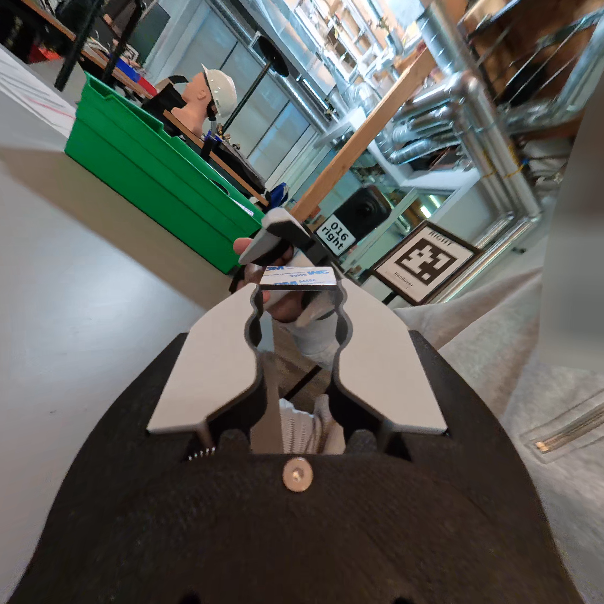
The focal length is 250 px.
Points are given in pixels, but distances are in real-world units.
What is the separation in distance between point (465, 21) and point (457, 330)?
3372 mm

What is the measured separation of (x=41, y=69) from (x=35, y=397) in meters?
3.46

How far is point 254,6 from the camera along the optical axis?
155.36 inches

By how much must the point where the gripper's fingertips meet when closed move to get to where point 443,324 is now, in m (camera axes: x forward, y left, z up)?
(0.220, -0.204, -0.042)

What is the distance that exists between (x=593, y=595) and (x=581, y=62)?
2667 millimetres

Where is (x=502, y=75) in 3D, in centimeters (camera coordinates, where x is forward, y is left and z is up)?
(262.3, -207.3, 234.0)

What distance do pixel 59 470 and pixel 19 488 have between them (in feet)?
0.04

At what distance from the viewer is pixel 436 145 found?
123.09 inches

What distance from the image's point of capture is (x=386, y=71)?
3500 mm

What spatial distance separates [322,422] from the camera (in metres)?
0.40

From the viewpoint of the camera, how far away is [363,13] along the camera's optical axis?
3.16m

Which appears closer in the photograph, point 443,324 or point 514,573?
point 514,573

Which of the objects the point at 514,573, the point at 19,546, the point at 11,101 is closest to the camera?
the point at 514,573

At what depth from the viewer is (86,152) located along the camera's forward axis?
1.110 ft

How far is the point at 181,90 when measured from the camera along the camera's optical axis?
4.73m

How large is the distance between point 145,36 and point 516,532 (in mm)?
6580

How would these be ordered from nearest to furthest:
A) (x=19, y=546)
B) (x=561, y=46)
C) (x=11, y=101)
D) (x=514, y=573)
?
(x=514, y=573)
(x=19, y=546)
(x=11, y=101)
(x=561, y=46)

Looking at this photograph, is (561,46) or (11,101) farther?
(561,46)

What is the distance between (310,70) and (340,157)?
2.89 metres

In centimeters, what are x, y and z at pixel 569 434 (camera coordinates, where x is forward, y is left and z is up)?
(20.7, -21.9, -10.8)

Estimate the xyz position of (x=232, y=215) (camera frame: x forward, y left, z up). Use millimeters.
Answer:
(373, 102, 127)

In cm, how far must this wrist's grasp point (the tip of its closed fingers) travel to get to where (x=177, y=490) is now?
10.9

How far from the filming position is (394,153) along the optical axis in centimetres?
379.6

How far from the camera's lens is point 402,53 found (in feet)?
7.84

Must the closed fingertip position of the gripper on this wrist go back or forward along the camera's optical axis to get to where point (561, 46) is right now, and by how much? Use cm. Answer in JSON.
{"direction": "forward", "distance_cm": 194.5}

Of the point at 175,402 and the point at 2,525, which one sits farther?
the point at 2,525

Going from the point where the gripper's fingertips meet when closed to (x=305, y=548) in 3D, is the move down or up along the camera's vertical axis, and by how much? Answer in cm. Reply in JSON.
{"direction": "down", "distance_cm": 4.9}
